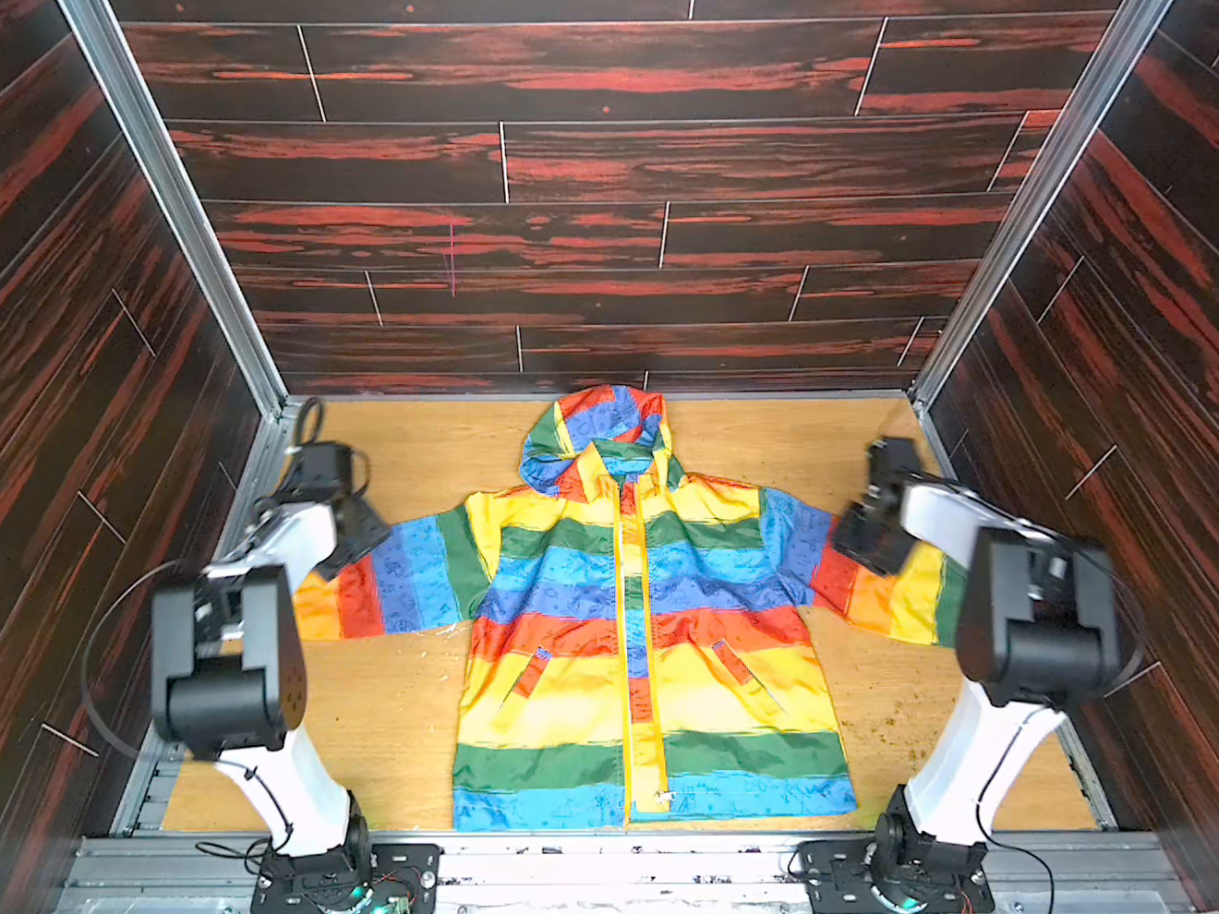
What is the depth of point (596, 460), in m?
1.087
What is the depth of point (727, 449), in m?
1.153
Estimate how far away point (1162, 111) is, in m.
0.756
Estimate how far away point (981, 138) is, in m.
0.894
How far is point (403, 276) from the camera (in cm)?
104.5
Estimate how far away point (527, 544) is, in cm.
102.6
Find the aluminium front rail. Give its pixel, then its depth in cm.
(1149, 895), 74.6 cm
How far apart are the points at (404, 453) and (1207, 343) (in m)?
1.066
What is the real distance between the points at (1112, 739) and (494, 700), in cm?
76.7
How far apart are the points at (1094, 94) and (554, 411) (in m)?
0.840
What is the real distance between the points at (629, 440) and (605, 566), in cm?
23.8
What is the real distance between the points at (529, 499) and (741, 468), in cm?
35.7
